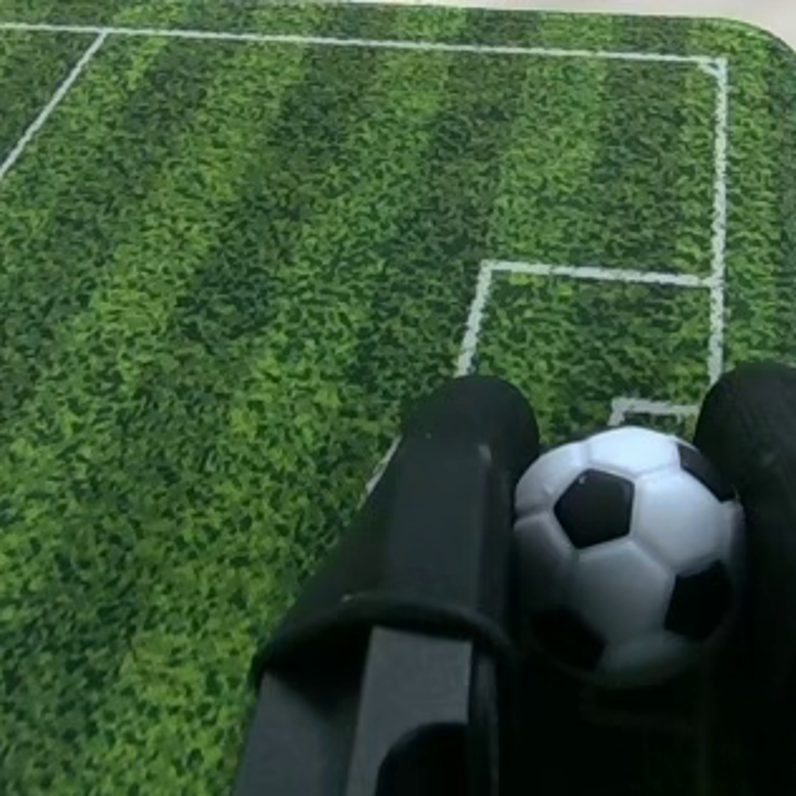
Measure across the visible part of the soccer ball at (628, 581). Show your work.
Real size ≈ 2.1 cm
Edges: (628, 429), (628, 686)
Size in pixels = 686 - 429 = 257 px
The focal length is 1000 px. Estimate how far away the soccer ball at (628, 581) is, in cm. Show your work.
Distance from the camera = focal length * real size / size in pixels = 1000 * 2.1 / 257 = 8.2 cm
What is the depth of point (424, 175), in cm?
13.6
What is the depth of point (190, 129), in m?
0.148
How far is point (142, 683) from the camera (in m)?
0.090
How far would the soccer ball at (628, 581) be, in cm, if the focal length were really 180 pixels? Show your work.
Distance from the camera = focal length * real size / size in pixels = 180 * 2.1 / 257 = 1.5 cm
